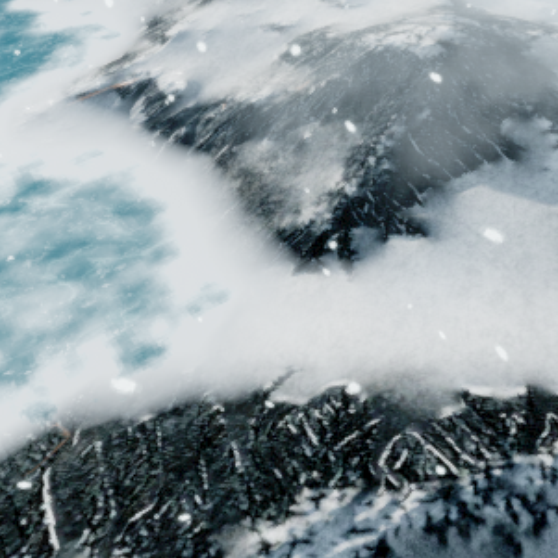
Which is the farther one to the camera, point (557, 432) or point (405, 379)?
point (405, 379)

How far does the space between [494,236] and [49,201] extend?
4.73 meters

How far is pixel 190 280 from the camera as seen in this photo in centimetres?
536

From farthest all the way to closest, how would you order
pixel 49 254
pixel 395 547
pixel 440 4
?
pixel 440 4, pixel 49 254, pixel 395 547

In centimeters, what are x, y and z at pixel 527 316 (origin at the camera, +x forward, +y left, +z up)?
(419, -183, -28)

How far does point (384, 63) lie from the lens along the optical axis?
239 inches

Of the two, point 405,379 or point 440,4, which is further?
point 440,4

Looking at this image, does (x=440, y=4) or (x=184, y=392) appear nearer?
(x=184, y=392)

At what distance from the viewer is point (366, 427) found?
11.8ft

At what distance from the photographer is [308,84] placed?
6.52 metres

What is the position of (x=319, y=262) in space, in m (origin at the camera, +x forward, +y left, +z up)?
(4.97, -0.36, 0.13)

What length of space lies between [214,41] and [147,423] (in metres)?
5.96

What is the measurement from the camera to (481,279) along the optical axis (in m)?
4.55

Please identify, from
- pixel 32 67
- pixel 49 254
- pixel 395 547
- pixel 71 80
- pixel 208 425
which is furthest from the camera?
pixel 32 67

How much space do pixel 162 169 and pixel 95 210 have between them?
0.83 m

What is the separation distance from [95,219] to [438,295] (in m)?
3.77

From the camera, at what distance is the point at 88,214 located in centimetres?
654

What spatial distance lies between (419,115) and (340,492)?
377cm

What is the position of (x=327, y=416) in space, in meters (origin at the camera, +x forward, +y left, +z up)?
(3.70, -0.32, -0.88)

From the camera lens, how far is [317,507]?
122 inches

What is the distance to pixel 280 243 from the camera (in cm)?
523

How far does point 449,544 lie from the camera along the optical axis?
9.55ft

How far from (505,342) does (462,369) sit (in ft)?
1.33
